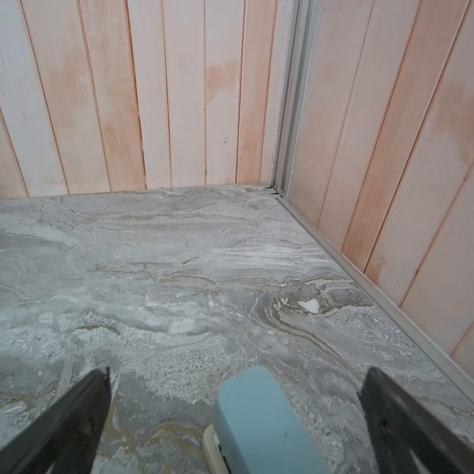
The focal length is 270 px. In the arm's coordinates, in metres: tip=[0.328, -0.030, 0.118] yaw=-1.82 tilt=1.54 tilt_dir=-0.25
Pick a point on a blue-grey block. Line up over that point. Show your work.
Blue-grey block: at (266, 443)
Spot straight below the gripper: (235, 458)
Gap right in the image: about 0.014 m
Gap up in the image: about 0.006 m
Image right, in the arm's axes = (cos(yaw), sin(yaw)) = (cos(-1.82), sin(-1.82)) = (-0.247, -0.969)
Image up, in the arm's axes = (-sin(yaw), cos(yaw)) = (0.969, -0.247)
Move = gap right * image right + gap up * image up = 0.014 * (-0.247, -0.969) + 0.006 * (0.969, -0.247) = (0.002, -0.015) m
Goal = tip + move = (0.328, -0.030) + (0.002, -0.015) = (0.330, -0.045) m
Distance to move = sqrt(0.002^2 + (-0.015)^2) = 0.015 m
Lined up to begin with (within 0.02 m)? 0.015 < 0.02, so yes
